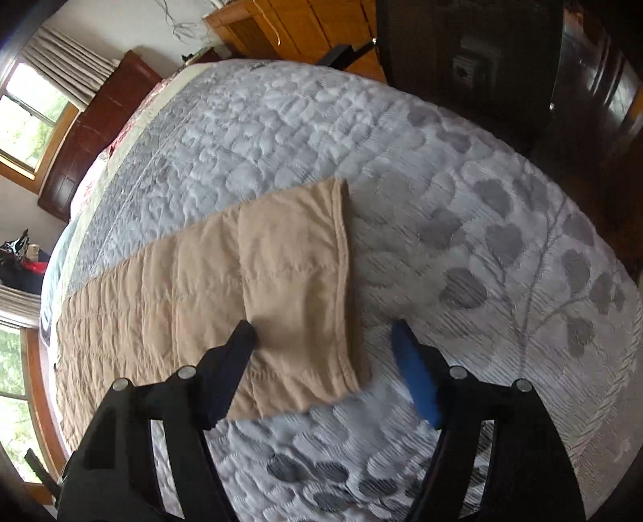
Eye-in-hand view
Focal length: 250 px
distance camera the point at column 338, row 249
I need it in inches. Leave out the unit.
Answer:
4.4
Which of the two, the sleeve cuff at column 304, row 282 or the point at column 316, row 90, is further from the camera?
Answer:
point at column 316, row 90
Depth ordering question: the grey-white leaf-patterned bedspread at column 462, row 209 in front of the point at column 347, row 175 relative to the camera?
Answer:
Yes
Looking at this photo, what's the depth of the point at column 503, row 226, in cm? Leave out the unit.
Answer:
10.1
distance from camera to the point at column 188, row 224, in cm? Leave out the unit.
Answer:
16.3
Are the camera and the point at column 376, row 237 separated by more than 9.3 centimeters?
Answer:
Yes
